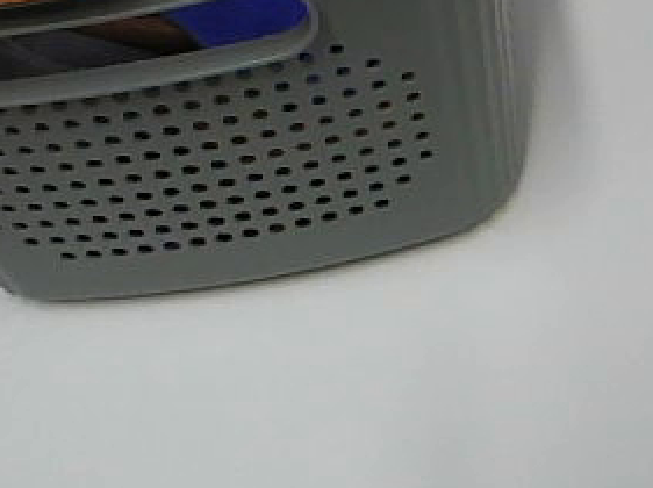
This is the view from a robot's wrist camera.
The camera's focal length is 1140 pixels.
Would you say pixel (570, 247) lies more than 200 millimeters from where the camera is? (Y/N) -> Y
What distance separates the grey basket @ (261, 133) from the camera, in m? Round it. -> It's about 0.40 meters away.
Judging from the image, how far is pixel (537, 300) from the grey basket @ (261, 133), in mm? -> I get 124 millimeters.
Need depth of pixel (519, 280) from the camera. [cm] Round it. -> Roughly 44 centimeters from the viewpoint.
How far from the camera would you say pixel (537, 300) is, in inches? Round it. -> Pixel (537, 300) sits about 17 inches away.
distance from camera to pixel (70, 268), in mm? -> Pixel (70, 268) sits about 454 millimeters away.
